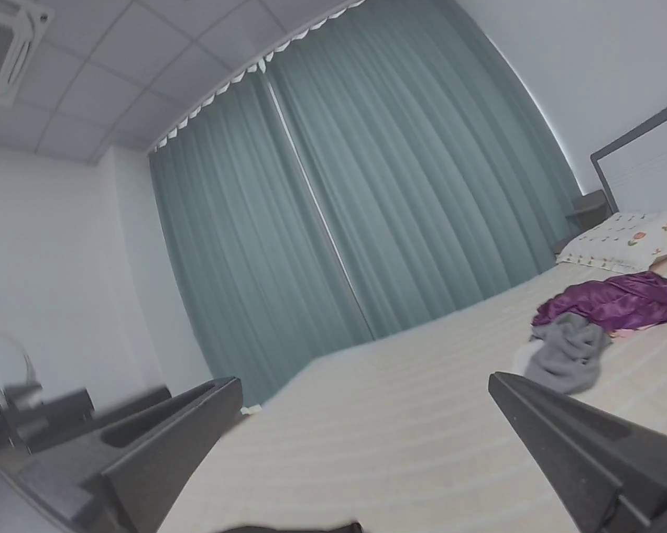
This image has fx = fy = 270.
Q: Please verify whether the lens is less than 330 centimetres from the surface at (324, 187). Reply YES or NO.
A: YES
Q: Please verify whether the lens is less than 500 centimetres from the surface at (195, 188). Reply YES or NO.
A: YES
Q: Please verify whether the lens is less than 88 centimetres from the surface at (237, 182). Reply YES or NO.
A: NO
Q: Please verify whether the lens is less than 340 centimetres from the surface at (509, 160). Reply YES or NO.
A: YES
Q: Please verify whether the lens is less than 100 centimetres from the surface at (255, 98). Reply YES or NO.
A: NO
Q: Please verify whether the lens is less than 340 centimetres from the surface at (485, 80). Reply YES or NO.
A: YES
